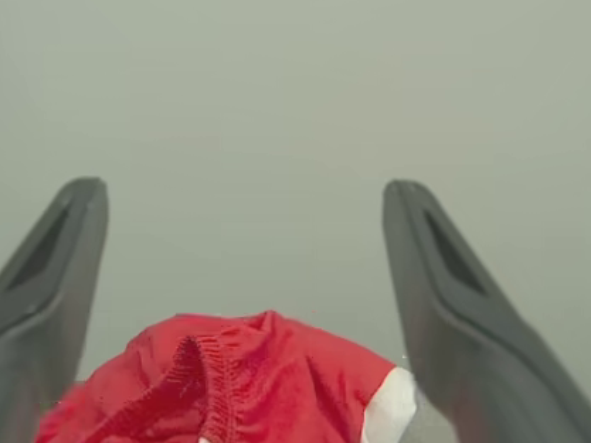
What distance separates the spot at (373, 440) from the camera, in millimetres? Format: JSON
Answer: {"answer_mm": 387}
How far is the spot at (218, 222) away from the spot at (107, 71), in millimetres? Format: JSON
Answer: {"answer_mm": 230}
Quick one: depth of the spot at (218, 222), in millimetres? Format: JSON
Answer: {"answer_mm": 834}
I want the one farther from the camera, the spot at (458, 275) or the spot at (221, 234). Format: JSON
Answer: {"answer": "spot at (221, 234)"}
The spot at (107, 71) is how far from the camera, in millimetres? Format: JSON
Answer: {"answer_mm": 810}
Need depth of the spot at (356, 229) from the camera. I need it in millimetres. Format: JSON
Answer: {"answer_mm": 789}
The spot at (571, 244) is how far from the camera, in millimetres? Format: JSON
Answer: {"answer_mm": 733}
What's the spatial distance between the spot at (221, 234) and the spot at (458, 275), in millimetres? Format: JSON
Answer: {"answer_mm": 755}
